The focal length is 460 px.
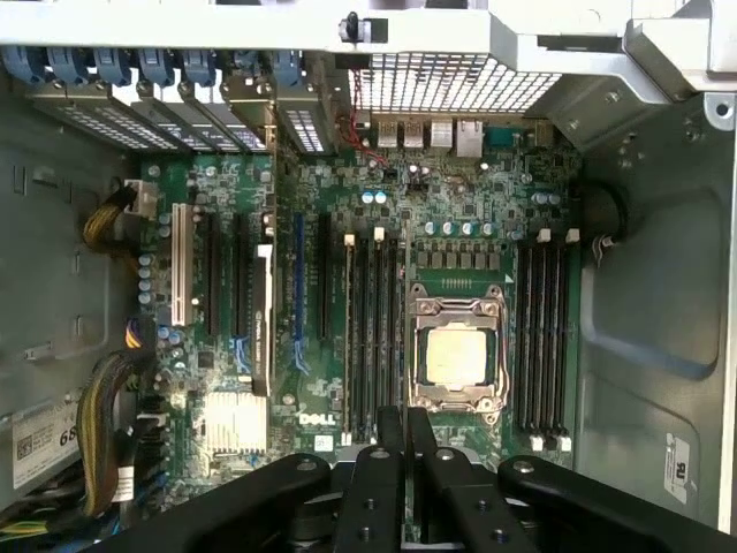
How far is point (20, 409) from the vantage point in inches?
9.02

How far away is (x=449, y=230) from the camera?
0.322 metres

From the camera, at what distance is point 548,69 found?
0.633 feet

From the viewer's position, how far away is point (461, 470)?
101 mm

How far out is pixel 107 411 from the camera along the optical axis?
253mm

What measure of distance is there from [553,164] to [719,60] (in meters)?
0.149

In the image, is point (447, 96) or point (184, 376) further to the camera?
point (184, 376)

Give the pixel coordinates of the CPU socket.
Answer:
(457, 351)

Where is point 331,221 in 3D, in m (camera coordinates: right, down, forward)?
(-0.026, -0.043, 0.326)

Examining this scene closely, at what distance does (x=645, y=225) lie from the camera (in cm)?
25.4

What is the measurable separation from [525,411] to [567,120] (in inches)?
7.96

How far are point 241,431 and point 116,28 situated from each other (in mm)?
256

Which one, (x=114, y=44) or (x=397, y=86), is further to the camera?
(x=397, y=86)

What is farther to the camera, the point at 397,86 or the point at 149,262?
the point at 149,262

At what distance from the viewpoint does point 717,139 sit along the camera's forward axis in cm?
19.3

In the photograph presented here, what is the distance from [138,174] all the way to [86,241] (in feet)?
0.275

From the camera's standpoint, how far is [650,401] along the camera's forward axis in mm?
248

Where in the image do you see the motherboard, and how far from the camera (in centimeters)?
(229,186), 32.9 centimeters

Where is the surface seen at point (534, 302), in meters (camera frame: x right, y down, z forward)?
(0.121, 0.015, 0.328)
